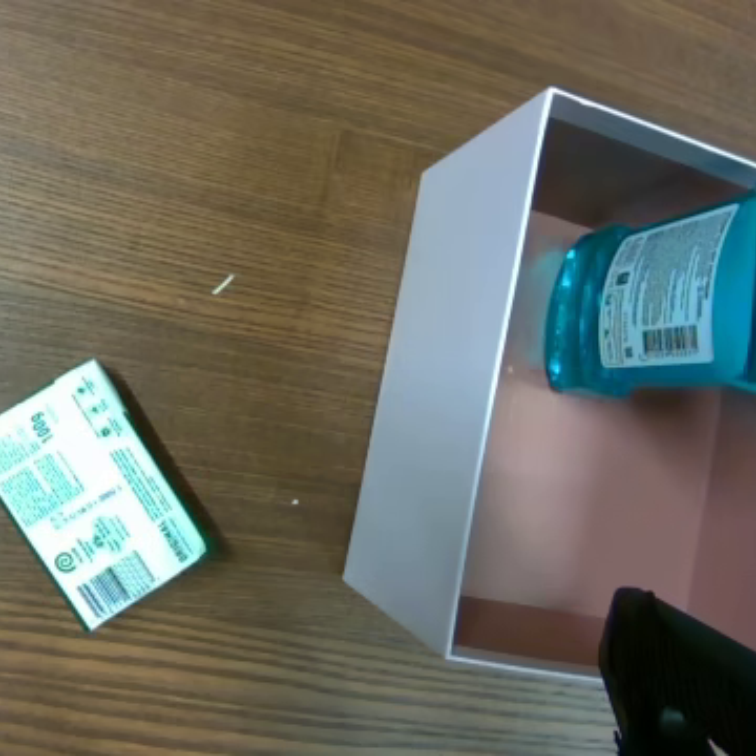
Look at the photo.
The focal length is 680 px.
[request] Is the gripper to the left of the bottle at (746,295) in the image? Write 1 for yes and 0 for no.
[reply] 1
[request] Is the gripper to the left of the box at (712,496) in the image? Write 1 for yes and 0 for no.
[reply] 1
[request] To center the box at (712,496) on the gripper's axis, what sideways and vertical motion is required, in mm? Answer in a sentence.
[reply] In the end effector's frame, pointing the fingers straight at the box at (712,496) calls for a shift of 222 millimeters right and 134 millimeters down.
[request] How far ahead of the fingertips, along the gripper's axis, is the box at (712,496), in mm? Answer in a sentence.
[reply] The gripper's remaining advance to be level with the box at (712,496) is 214 millimeters.
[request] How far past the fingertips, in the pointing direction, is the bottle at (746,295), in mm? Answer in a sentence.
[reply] Along the gripper's pointing direction, the bottle at (746,295) lies ahead of the fingertips by 143 millimeters.
